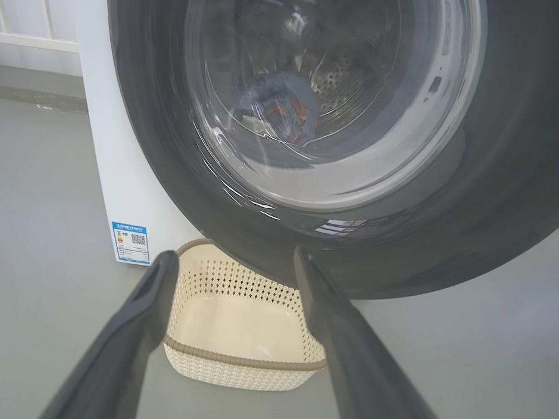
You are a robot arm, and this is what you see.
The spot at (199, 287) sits 54 cm from the camera.
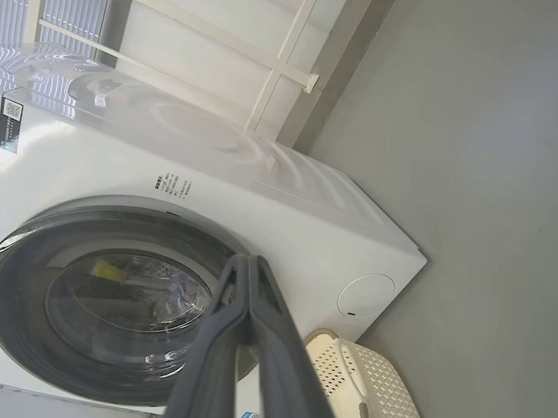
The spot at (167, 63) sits 98 cm from the camera.
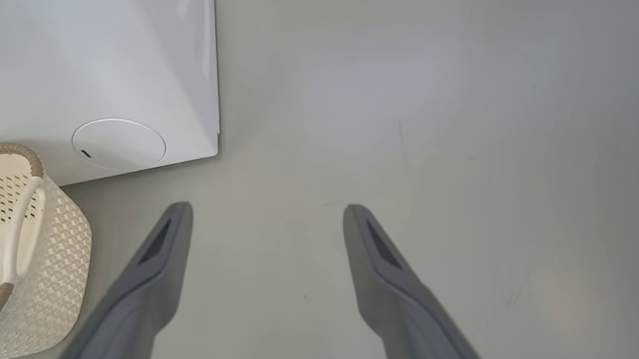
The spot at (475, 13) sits 55 cm from the camera.
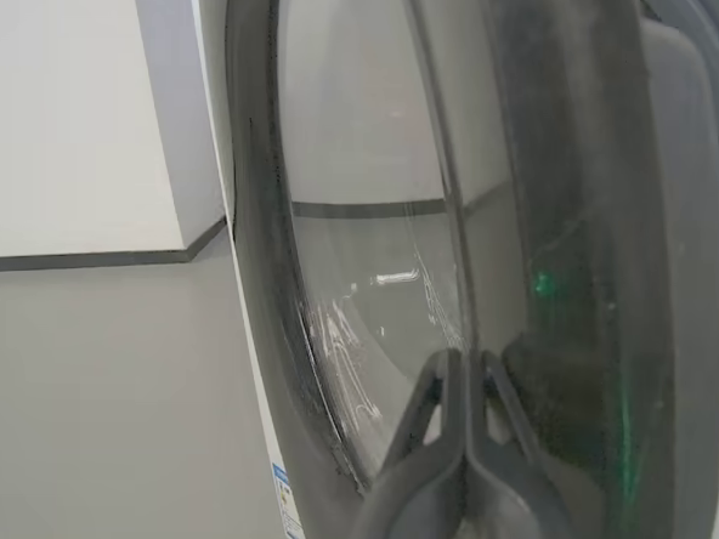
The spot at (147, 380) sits 102 cm from the camera.
